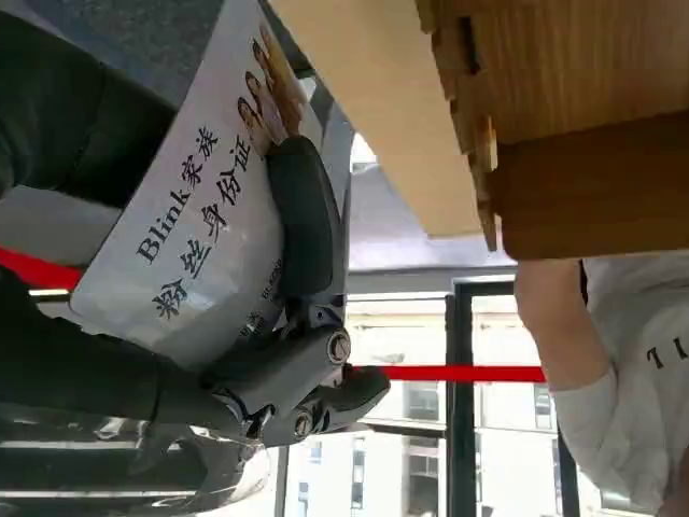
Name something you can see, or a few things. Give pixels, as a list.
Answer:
- card [194, 215]

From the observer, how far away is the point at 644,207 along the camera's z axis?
0.20m

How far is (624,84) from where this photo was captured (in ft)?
0.66

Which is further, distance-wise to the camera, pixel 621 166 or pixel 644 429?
pixel 644 429

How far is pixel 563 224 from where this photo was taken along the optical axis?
212mm

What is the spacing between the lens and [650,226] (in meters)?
0.20

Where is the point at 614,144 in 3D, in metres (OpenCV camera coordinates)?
(0.119, -0.050, 0.215)

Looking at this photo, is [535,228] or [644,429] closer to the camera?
[535,228]

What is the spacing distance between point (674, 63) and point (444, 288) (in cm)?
318.1

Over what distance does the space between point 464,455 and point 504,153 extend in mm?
3025

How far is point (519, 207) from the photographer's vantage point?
0.22 m

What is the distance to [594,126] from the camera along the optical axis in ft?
0.72

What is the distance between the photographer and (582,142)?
0.22 m

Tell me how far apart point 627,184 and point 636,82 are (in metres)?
0.04

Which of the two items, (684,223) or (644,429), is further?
(644,429)

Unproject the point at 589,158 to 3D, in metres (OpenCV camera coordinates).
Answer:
(0.110, -0.045, 0.218)

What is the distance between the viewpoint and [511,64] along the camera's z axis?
0.20 m

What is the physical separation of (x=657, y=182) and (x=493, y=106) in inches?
2.93
